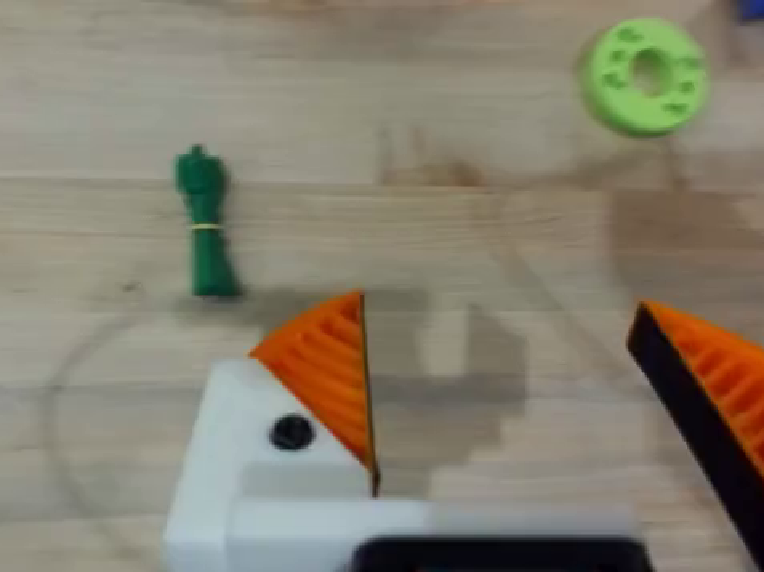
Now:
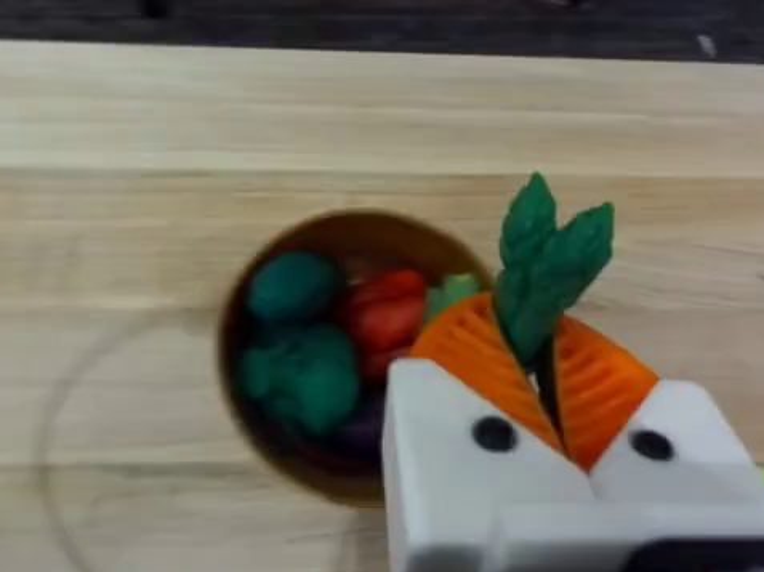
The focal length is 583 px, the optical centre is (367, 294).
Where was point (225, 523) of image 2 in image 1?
[213, 37]
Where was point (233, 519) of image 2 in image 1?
[219, 35]
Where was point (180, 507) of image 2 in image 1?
[176, 22]
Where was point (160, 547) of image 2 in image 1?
[161, 51]
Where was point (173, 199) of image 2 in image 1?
out of view
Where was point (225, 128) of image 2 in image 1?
out of view
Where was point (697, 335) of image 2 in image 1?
out of view
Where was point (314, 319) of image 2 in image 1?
out of view
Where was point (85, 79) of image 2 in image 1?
out of view
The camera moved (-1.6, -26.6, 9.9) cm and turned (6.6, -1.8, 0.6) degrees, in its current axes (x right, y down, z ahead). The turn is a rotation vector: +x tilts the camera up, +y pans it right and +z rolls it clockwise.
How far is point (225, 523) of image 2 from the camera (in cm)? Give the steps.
In image 1: (213, 37)
Lens distortion: small
Without the rotation = (213, 37) rotated by (-6.6, 1.8, -0.6) degrees = (236, 117)
Parallax in y = 117 - 523 = -406 px
Pixels from centre = 117 - 294 = -177 px
Depth = (focal length × move down - pixels from centre × move ahead) / parallax = (583 × (-26.6) - (-177) × 9.9) / (-406) = (-15507.8 - (-1752.3)) / (-406) = -13755.5 / (-406) = 33.9 cm
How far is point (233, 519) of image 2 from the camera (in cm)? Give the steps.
In image 1: (219, 35)
Lens distortion: small
Without the rotation = (219, 35) rotated by (-6.6, 1.8, -0.6) degrees = (242, 115)
Parallax in y = 115 - 519 = -404 px
Pixels from centre = 115 - 294 = -179 px
Depth = (focal length × move down - pixels from centre × move ahead) / parallax = (583 × (-26.6) - (-179) × 9.9) / (-404) = (-15507.8 - (-1772.1)) / (-404) = -13735.7 / (-404) = 34.0 cm
